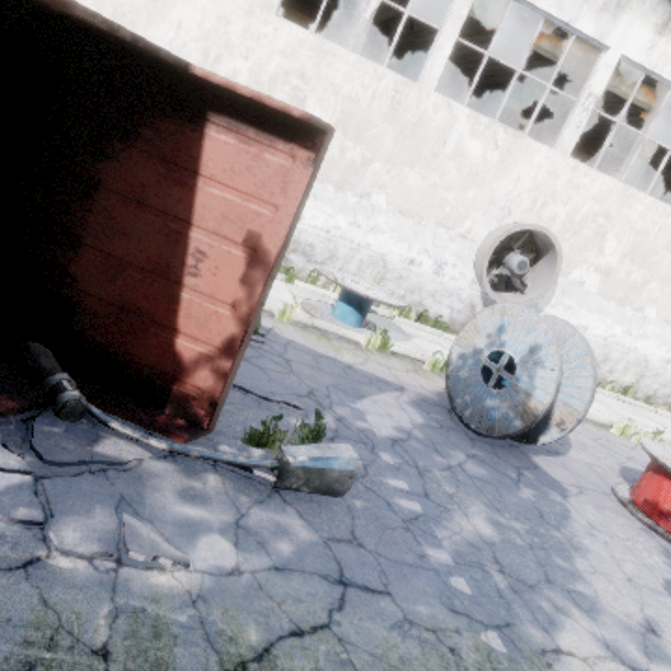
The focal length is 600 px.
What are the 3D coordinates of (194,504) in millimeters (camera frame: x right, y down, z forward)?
(-1151, 1356, 4762)

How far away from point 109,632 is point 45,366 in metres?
2.70

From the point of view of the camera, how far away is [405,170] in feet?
48.5

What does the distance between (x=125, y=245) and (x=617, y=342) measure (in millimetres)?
16440

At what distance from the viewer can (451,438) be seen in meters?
8.85

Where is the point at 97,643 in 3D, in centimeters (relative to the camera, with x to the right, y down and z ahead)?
(-132, 170, 323)

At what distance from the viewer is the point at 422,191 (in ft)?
49.5

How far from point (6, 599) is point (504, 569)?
14.7ft

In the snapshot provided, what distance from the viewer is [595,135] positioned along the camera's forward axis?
3372 centimetres

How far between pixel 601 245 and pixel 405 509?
13170mm

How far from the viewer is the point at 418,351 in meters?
13.3

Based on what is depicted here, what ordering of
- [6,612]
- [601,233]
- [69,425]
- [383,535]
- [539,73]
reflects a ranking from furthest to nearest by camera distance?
1. [539,73]
2. [601,233]
3. [383,535]
4. [69,425]
5. [6,612]

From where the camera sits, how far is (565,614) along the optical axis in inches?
225

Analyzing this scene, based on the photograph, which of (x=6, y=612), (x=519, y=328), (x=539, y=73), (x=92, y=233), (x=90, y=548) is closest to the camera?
(x=6, y=612)

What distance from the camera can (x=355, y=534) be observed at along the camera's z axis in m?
5.40

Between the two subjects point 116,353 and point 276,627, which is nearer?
point 276,627

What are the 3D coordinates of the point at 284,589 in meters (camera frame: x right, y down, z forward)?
(-0.38, 1.82, 4.31)

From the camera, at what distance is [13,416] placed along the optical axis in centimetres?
470

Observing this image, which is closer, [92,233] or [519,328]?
[92,233]

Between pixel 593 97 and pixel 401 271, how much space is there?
20.8 feet

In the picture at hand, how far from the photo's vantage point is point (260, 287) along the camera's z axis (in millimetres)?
5340

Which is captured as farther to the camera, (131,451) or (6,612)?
(131,451)

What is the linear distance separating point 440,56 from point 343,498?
11.7 metres
